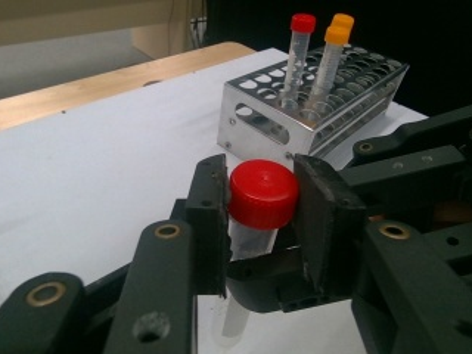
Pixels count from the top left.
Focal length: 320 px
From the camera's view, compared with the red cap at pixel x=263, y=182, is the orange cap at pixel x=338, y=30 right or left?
right
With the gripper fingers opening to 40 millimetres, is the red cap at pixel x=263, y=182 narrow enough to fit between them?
Yep.
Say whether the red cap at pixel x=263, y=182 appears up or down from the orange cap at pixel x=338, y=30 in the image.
down
